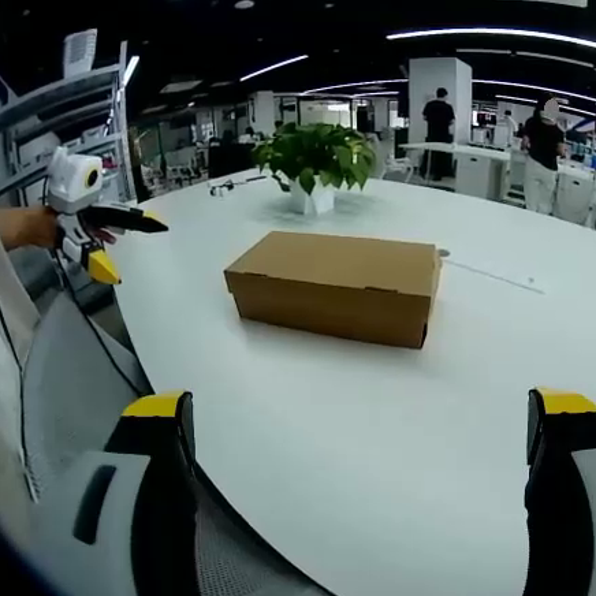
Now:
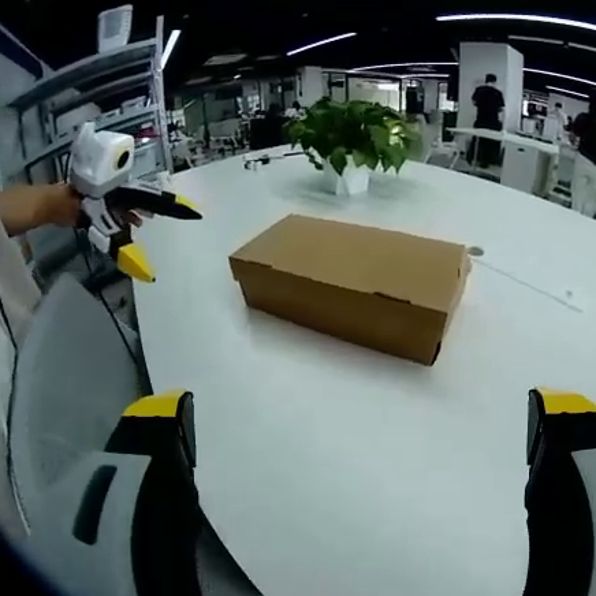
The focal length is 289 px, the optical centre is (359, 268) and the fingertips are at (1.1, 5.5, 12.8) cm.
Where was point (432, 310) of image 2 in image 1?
[418, 296]
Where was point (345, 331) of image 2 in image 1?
[336, 328]
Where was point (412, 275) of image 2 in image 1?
[393, 271]
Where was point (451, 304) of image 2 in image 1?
[432, 291]
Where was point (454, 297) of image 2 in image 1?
[433, 286]
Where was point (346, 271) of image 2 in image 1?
[334, 272]
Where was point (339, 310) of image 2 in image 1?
[333, 309]
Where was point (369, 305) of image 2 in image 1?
[360, 300]
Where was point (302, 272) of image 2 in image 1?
[296, 277]
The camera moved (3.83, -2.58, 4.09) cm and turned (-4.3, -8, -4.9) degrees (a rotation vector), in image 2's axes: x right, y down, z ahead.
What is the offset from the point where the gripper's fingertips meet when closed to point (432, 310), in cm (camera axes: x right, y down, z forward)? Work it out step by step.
In image 1: (418, 296)
Lens distortion: small
Corrected for the turn = (418, 296) rotated by (4.3, 8, 4.9) degrees = (459, 282)
Shift in y = 282 − 310 = -28 px
Pixels from centre = 282 − 268 = 14 px
Depth = (focal length × move down − pixels from centre × move ahead) ÷ shift = (289 × (-2.58) − 14 × 4.09) ÷ (-28) = (-745.62 − 57.26) ÷ (-28) = -802.88 ÷ (-28) = 28.7 cm
Right of the camera ≈ 7.5 cm
Down from the camera ≈ 4.3 cm
From the fingertips = (right, down, depth) − fingertips = (7.5, 4.3, 28.7) − (1.1, 5.5, 12.8) = (6.4, -1.2, 15.9) cm
If I closed now, would that point be between the fingertips? no
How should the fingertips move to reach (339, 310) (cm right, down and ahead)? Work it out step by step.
In image 1: (333, 309)
Lens distortion: small
Corrected for the turn = (333, 309) rotated by (4.3, 8, 4.9) degrees = (371, 286)
Shift in x = 371 − 339 = 32 px
Pixels from centre = 371 − 359 = 12 px
Depth = (focal length × move right − pixels from centre × move ahead) ÷ shift = (289 × 3.83 − 12 × 4.09) ÷ 32 = (1106.87 − 49.08) ÷ 32 = 1057.79 ÷ 32 = 33.1 cm
Right of the camera = (x − centre x) × depth ÷ focal length = (339 − 359) × 33.1 ÷ 289 = -2.3 cm
Down from the camera = (y − centre y) × depth ÷ focal length = (310 − 268) × 33.1 ÷ 289 = 4.8 cm
From the fingertips = (right, down, depth) − fingertips = (-2.3, 4.8, 33.1) − (1.1, 5.5, 12.8) = (-3.4, -0.7, 20.3) cm
If I closed now, would that point be between the fingertips? no
